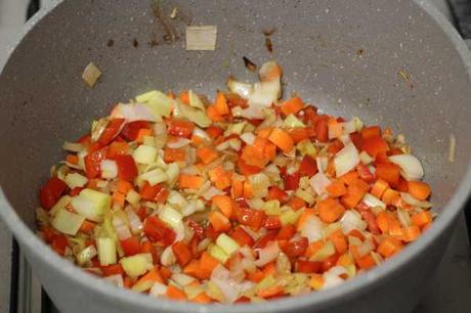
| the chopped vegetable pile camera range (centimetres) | 64.5 |
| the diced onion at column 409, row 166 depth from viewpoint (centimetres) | 65.5 |
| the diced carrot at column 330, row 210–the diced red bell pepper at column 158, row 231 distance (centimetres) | 9.5 |
